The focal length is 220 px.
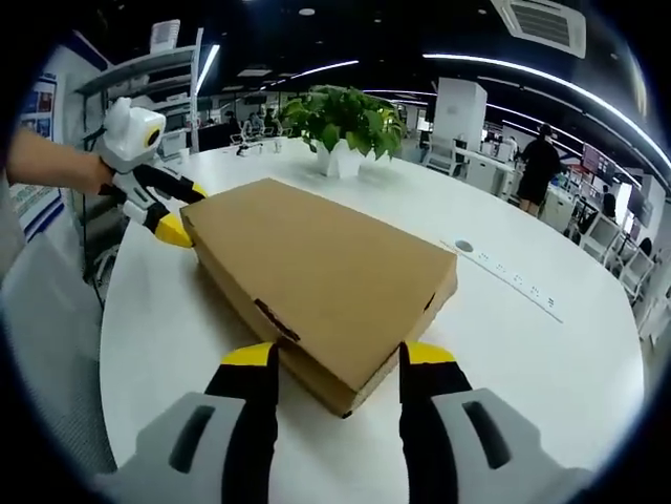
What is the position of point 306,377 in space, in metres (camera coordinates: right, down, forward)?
(-0.019, 0.080, 0.120)

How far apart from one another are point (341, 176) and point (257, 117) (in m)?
6.195

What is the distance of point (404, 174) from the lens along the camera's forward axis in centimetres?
78.7

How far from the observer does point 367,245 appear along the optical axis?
0.581 ft

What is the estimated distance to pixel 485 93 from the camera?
3576mm

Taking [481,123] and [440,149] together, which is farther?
[481,123]

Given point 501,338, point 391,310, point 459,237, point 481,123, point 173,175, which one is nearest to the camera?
point 391,310

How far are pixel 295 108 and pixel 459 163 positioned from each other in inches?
115.97

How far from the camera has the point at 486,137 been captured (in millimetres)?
4426

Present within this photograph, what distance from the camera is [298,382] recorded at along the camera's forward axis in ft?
0.541

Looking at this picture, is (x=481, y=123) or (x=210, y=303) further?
(x=481, y=123)

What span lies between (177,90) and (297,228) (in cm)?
402.7

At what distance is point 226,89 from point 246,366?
7.282 meters

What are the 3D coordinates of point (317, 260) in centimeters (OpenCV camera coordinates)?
(-1.4, 0.9, 15.9)

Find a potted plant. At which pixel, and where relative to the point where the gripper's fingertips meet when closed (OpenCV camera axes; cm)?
[341,126], offset (0.2, -38.6, 40.9)

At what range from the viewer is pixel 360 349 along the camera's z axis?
0.332ft

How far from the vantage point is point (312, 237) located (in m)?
0.184

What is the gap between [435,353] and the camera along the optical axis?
0.089m
